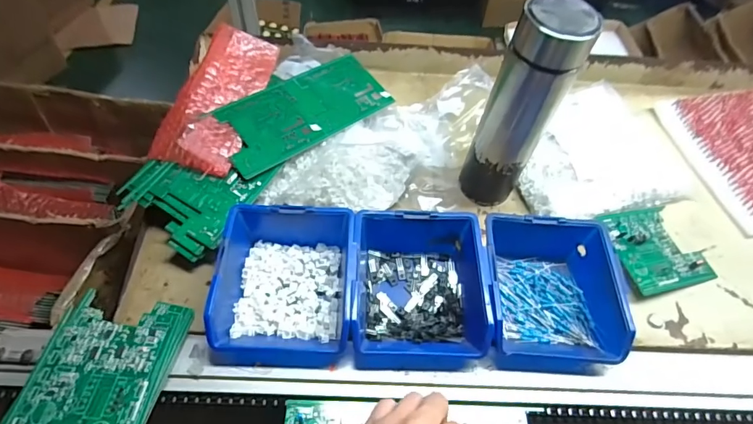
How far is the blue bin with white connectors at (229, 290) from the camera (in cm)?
40.2
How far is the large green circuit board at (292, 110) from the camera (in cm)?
52.0
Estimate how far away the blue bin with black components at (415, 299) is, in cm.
40.7
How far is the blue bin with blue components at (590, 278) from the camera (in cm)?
41.5
